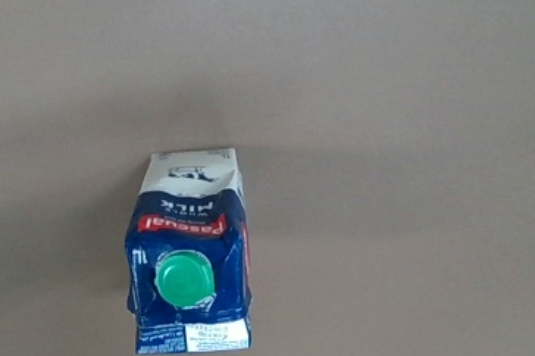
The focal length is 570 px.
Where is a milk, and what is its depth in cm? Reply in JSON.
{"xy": [188, 274], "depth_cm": 31.9}
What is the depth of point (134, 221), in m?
0.356
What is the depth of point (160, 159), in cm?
48.0
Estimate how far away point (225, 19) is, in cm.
47.1
